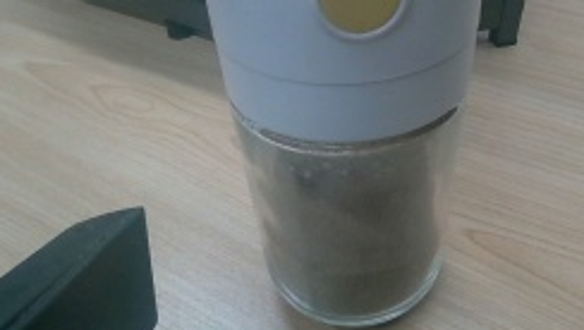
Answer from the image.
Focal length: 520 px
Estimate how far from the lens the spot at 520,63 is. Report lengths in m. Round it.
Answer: The spot at 520,63 sits about 0.27 m away.
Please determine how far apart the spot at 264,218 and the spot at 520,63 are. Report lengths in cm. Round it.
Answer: It's about 20 cm.
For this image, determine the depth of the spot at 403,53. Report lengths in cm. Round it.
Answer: Depth: 9 cm.
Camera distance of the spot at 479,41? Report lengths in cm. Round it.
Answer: Roughly 29 cm from the viewpoint.
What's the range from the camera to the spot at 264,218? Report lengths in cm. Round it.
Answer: That's 14 cm.
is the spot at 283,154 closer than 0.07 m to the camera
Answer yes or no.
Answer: No.
